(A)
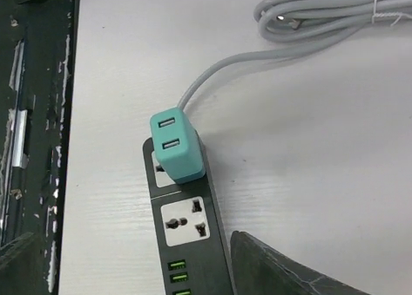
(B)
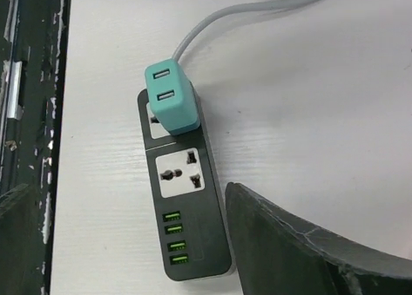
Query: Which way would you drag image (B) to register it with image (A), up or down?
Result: Down
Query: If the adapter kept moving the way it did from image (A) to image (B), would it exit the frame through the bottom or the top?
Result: The top
